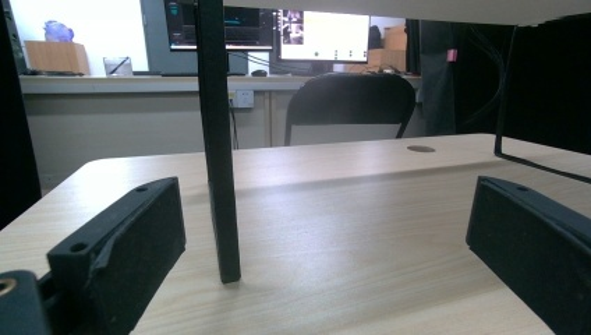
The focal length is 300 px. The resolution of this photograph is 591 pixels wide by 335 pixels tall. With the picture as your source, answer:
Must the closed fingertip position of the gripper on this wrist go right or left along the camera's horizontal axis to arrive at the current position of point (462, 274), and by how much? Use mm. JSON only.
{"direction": "right", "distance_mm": 108}

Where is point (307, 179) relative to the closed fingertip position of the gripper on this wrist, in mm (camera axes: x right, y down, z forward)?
(5, 8, 283)

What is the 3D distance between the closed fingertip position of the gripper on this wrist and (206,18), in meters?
0.10

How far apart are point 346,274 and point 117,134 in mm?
1461

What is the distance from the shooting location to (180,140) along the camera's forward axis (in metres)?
1.47

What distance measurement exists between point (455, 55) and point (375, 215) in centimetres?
138.7

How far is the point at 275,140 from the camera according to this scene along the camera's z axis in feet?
5.34

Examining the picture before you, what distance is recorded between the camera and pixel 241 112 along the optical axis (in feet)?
5.01

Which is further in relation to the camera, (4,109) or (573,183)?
(4,109)

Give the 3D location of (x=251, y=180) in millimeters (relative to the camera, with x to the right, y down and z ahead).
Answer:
(-58, 17, 392)

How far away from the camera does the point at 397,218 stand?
11.52 inches

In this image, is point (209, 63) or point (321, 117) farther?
point (321, 117)

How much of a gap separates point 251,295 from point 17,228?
240mm

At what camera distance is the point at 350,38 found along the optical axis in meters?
1.85

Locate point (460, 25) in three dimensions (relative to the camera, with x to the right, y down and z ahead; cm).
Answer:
(74.0, -63.8, 135.1)

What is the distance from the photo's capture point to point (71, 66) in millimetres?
3511

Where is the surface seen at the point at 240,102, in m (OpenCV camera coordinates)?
(-0.276, -0.321, 1.496)

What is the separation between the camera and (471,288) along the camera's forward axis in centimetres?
19.9

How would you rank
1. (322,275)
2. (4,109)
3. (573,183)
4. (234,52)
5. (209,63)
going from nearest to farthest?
(209,63) → (322,275) → (573,183) → (4,109) → (234,52)

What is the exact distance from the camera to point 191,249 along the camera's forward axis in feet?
0.79

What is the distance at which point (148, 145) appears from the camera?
4.695ft

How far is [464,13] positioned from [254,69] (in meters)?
1.74

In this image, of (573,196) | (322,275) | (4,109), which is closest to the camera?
(322,275)

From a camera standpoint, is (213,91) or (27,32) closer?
(213,91)

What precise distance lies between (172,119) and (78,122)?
1.264 ft

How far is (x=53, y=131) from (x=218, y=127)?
1522 millimetres

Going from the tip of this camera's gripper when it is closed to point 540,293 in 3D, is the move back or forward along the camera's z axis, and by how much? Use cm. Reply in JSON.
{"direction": "back", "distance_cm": 4.2}
